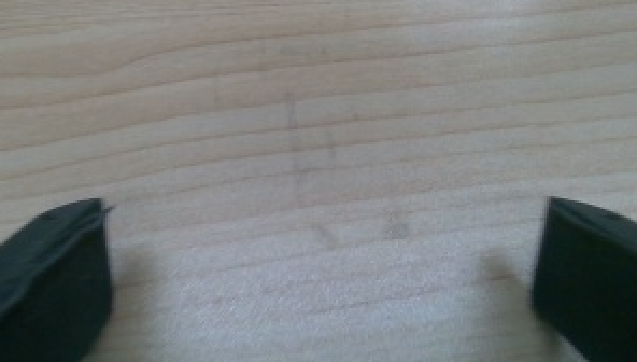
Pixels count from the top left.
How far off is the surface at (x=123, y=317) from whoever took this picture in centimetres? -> 9.6 centimeters
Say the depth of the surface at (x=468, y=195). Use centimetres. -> 11.7 centimeters
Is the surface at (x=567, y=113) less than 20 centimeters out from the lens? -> yes
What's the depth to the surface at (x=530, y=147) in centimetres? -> 12.4 centimeters
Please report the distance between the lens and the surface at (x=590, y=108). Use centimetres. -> 13.1 centimeters
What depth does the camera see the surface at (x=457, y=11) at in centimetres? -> 14.3 centimeters
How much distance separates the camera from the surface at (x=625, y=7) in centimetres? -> 14.9 centimeters
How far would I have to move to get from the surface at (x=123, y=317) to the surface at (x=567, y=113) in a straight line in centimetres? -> 12.2 centimeters
